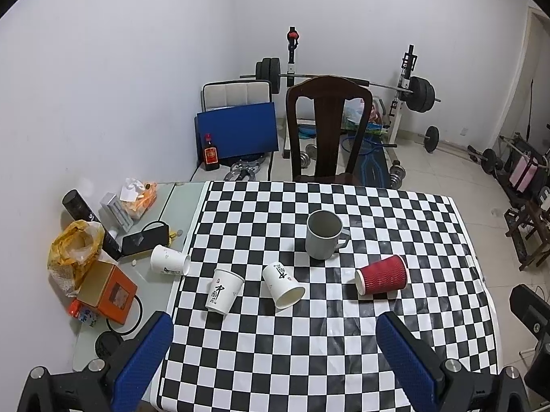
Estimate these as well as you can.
Question: Tell me the move, in the camera's own directions (left/right, up/down, forward/back), that brings the red ribbed paper cup @ [386, 275] to where the orange box @ [107, 290] is.
(a) right: 24.7 inches, then down: 1.3 inches, then back: 1.8 inches
(b) right: 24.7 inches, then up: 1.3 inches, then back: 1.8 inches
(c) left: 24.7 inches, then up: 1.3 inches, then back: 1.8 inches
(d) left: 24.7 inches, then down: 1.3 inches, then back: 1.8 inches
Answer: d

Question: is the white paper cup @ [285, 290] more than 3.1 inches across
(a) No
(b) Yes
Answer: a

Question: For the grey mug to end up at the yellow bag @ [75, 248], does it shift right or left?
(a) right
(b) left
Answer: b

